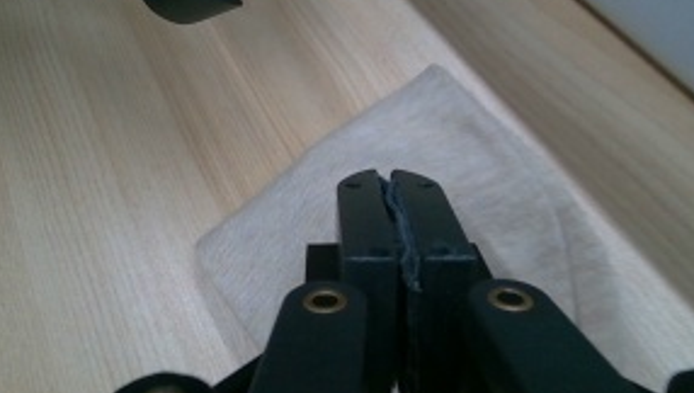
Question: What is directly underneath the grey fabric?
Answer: A light wood-grain surface

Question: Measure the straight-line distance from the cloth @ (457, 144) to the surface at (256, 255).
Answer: 6.9 cm

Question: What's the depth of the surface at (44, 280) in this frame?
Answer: 16.1 cm

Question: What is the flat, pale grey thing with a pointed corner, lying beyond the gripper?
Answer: It looks like a piece of grey cloth, possibly folded.

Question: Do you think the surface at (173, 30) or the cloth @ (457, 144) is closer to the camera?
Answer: the cloth @ (457, 144)

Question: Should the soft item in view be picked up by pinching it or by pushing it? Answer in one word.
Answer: Pinching

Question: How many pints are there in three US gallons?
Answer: There are 24 US pints in three US gallons.

